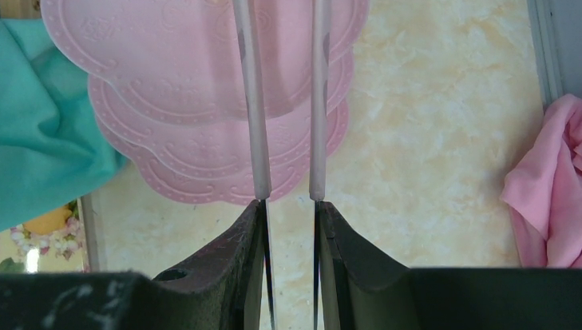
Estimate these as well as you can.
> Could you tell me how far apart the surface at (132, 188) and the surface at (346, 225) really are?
~30.9 cm.
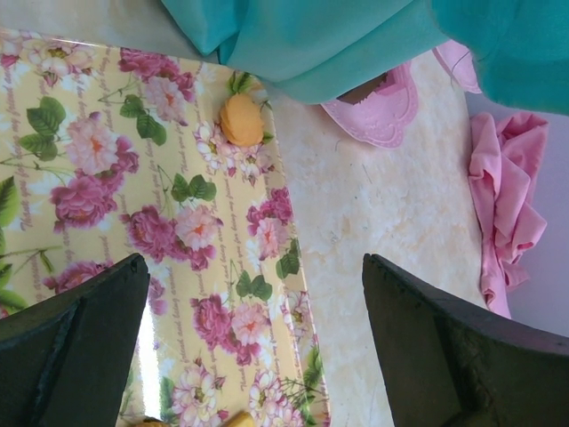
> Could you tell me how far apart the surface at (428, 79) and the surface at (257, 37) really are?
~45.2 cm.
